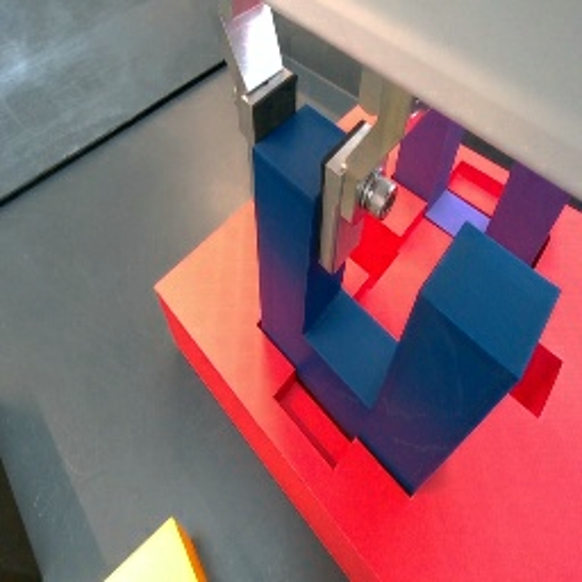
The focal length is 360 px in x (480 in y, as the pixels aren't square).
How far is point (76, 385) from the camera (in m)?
0.253
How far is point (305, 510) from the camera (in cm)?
19.3
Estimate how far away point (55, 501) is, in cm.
21.7
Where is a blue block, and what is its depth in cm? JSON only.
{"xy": [474, 328], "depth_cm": 10.3}
